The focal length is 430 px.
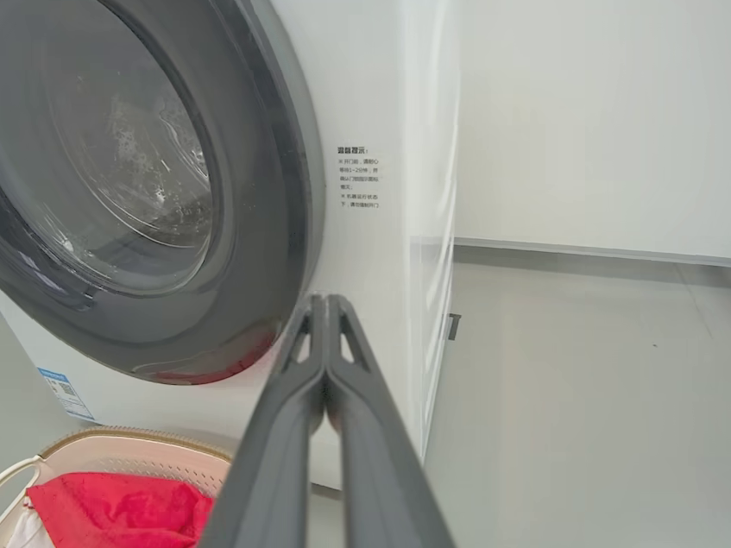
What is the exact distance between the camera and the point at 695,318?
879mm

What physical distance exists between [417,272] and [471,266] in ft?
2.45

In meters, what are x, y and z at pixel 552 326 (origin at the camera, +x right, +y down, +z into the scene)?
(0.366, 0.105, 0.881)

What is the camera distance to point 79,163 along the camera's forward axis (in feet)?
1.37

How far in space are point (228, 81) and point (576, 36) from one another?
2.430ft

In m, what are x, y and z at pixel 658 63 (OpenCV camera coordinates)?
(0.490, -0.354, 0.781)

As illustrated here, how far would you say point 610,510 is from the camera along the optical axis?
548mm

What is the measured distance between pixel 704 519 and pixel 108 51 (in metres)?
0.83

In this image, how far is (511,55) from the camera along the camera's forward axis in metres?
0.83

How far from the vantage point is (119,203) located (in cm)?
43.6

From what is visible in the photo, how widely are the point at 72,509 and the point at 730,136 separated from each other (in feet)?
3.77

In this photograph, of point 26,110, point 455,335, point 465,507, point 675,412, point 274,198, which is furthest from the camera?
point 455,335

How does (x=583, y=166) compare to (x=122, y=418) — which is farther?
(x=583, y=166)

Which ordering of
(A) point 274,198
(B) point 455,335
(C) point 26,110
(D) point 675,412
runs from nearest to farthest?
(A) point 274,198
(C) point 26,110
(D) point 675,412
(B) point 455,335

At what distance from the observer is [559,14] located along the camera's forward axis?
2.556 ft

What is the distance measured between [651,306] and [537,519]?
57.6 cm

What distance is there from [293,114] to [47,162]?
329mm

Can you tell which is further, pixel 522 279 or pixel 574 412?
pixel 522 279

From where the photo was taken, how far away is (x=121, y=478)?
1.504ft

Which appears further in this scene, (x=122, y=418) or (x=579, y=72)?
(x=579, y=72)

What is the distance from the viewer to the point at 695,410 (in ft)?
2.25

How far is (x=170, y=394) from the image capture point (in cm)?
52.2

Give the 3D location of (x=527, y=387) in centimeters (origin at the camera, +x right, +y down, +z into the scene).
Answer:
(27.2, 19.2, 74.3)
